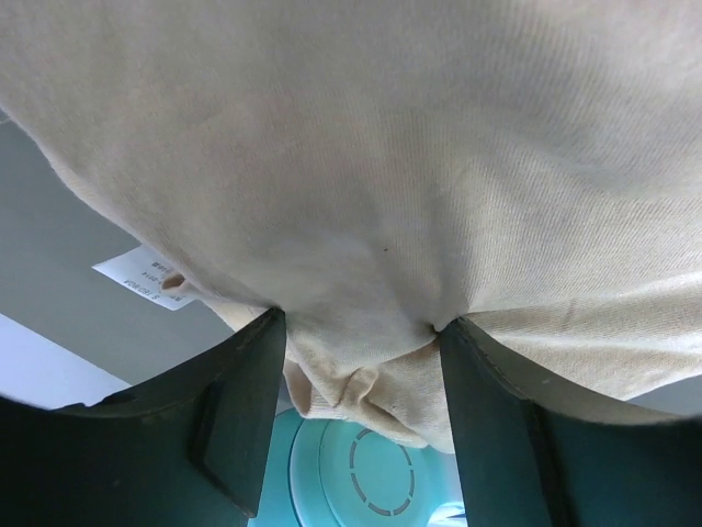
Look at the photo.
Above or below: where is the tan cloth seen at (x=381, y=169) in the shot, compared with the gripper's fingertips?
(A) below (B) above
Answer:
B
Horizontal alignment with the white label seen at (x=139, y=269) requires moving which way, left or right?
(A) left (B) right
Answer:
A
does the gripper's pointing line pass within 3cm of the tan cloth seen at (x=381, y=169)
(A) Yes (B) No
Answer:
B
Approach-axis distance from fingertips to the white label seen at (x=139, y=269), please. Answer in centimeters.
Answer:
1cm
